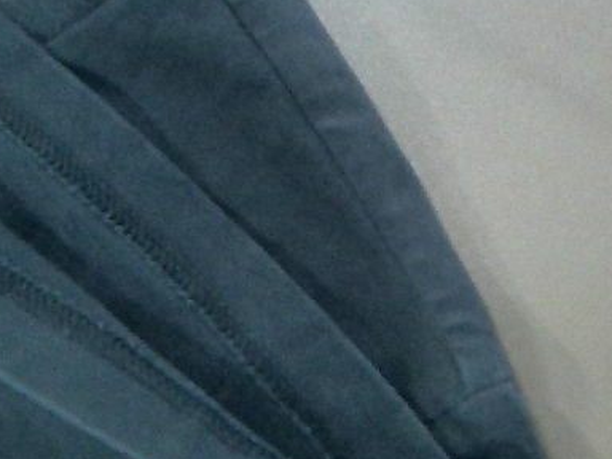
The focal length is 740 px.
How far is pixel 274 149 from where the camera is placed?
17.5 centimetres

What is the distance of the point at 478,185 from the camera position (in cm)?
16.9

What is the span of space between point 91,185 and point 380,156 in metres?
0.07

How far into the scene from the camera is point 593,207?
6.46 inches

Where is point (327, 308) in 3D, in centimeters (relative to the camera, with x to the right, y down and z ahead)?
(0.5, 1.8, 17.0)

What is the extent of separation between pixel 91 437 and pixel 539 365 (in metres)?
0.11

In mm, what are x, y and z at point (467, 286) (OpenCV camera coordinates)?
(37, 13, 166)

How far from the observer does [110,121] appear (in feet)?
0.59

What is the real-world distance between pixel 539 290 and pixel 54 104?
0.12 meters

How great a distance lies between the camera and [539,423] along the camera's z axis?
165 mm

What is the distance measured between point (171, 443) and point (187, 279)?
0.120ft

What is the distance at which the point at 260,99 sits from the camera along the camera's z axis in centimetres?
17.6

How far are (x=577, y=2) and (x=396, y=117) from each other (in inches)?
1.95

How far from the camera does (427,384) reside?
165 mm

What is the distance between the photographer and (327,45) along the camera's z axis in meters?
0.17

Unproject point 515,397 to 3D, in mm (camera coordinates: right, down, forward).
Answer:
(47, 38, 162)

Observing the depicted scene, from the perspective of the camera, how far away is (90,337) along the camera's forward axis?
173 mm

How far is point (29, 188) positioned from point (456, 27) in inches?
4.28
